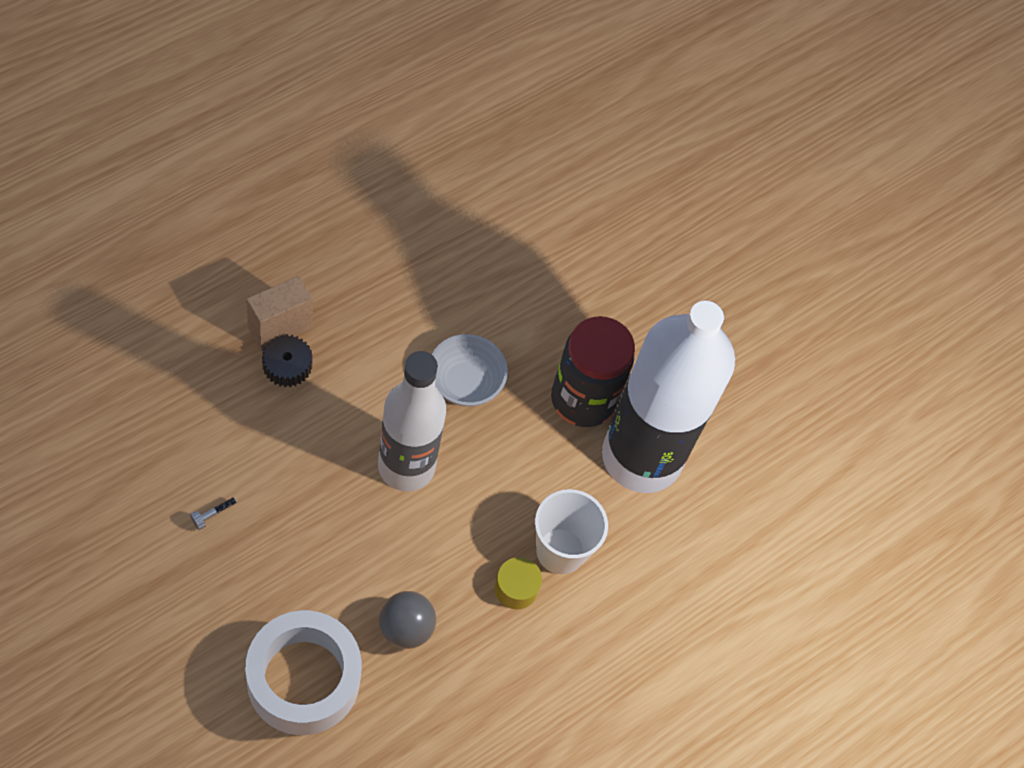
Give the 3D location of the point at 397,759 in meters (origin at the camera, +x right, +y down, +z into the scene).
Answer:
(-0.110, 0.360, 1.602)

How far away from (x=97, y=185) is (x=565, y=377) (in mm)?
569

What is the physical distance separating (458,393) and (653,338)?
295 mm

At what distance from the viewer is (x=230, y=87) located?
1.918 metres

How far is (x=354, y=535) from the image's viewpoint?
1.697 m

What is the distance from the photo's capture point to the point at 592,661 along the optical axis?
166.8 centimetres

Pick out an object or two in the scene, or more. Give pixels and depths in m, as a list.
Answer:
- cylinder (518,583): 1.662 m
- bolt (210,513): 1.676 m

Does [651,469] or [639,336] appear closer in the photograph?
[651,469]

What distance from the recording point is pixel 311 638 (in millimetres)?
1630

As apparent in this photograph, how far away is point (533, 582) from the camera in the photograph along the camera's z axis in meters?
1.664

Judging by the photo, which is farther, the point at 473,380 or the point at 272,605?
the point at 473,380

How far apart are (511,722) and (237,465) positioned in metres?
0.384

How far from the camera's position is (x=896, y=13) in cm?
208.0

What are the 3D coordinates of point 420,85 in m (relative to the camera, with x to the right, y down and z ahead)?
(-0.107, -0.348, 1.950)

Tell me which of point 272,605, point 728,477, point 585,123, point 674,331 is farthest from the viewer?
point 585,123

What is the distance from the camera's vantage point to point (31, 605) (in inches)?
64.07

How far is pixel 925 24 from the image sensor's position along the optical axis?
207.8 centimetres

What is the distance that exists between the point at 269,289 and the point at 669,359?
1.479 ft
